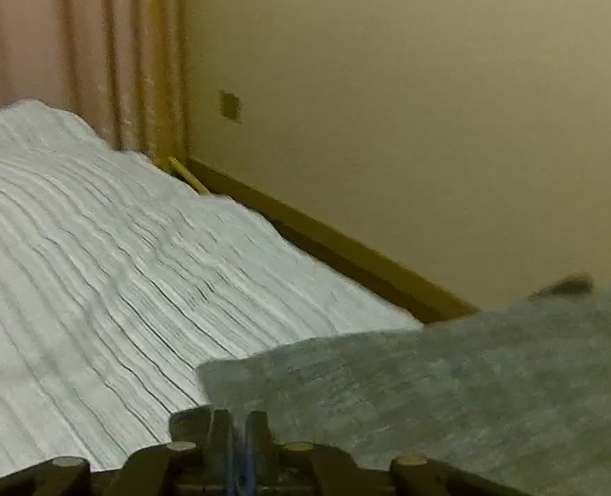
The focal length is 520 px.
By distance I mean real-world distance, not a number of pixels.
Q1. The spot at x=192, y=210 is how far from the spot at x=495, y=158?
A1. About 79 cm apart.

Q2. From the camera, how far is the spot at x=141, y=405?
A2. Estimated at 36 cm.

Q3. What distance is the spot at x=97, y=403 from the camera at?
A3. Around 36 cm.

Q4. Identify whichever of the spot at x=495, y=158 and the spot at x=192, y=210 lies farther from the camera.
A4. The spot at x=495, y=158, I'd say.

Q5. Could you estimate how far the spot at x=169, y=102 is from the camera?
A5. Its depth is about 147 cm.

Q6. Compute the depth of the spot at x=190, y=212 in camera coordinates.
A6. 55 cm or so.

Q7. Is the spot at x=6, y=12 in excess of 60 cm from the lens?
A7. yep

